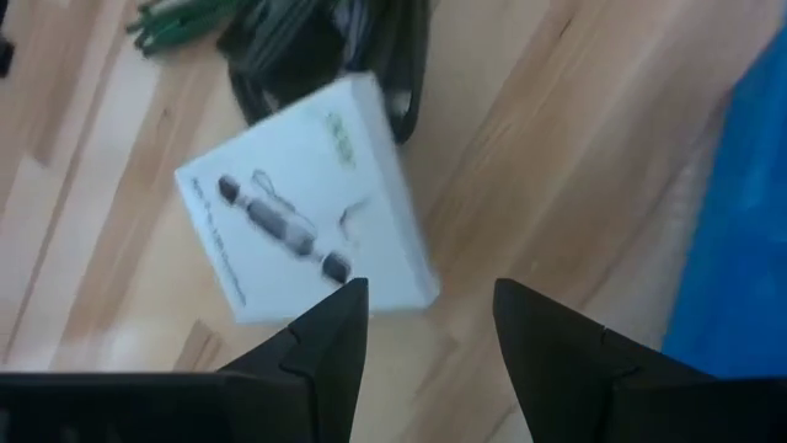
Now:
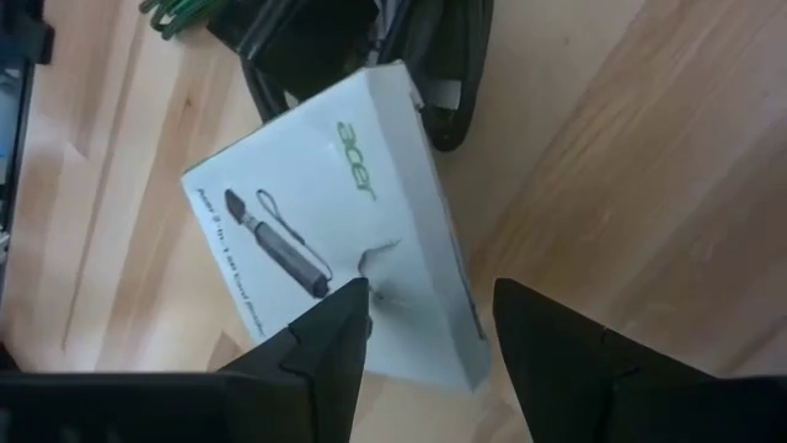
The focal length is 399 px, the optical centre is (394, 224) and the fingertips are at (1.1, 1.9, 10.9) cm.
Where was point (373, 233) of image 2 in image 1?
[355, 195]
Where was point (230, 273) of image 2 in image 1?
[217, 253]
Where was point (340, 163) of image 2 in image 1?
[327, 144]
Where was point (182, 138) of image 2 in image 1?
[158, 145]
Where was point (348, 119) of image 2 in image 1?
[336, 111]
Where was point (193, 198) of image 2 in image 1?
[185, 189]
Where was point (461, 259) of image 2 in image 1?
[417, 212]
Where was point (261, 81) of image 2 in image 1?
[248, 90]
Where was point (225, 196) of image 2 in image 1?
[219, 182]
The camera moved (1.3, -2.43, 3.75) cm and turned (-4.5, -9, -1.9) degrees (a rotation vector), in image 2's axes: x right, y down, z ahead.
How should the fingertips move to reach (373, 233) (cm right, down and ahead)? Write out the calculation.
Match in image 1: (355, 195)
Lens distortion: small
With the camera's turn undone = (355, 195) rotated by (4.5, 9, 1.9) degrees = (419, 163)
Parallax in y = 163 - 233 = -70 px
Pixels from centre = 163 - 224 = -61 px
Depth = (focal length × move down - pixels from centre × move ahead) / parallax = (399 × (-2.43) - (-61) × 3.75) / (-70) = (-969.57 - (-228.75)) / (-70) = -740.82 / (-70) = 10.6 cm
Right of the camera = (x - centre x) × depth / focal length = (373 - 394) × 10.6 / 399 = -0.6 cm
Down from the camera = (y - centre y) × depth / focal length = (233 - 224) × 10.6 / 399 = 0.2 cm
Offset = (right, down, depth) - fingertips = (-0.6, 0.2, 10.6) - (1.1, 1.9, 10.9) = (-1.7, -1.7, -0.3) cm
Between the fingers? maybe
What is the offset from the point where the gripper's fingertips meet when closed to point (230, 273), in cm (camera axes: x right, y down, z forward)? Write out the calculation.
Match in image 1: (217, 253)
Lens distortion: small
With the camera's turn undone = (217, 253) rotated by (4.5, 9, 1.9) degrees = (288, 216)
Parallax in x = 288 - 230 = 58 px
Pixels from centre = 288 - 394 = -106 px
Depth = (focal length × move right - pixels from centre × move ahead) / parallax = (399 × 1.3 - (-106) × 3.75) / 58 = (518.7 - (-397.5)) / 58 = 916.2 / 58 = 15.8 cm
Right of the camera = (x - centre x) × depth / focal length = (230 - 394) × 15.8 / 399 = -6.5 cm
Down from the camera = (y - centre y) × depth / focal length = (273 - 224) × 15.8 / 399 = 1.9 cm
Offset = (right, down, depth) - fingertips = (-6.5, 1.9, 15.8) - (1.1, 1.9, 10.9) = (-7.6, 0.0, 4.9) cm
Between the fingers? no
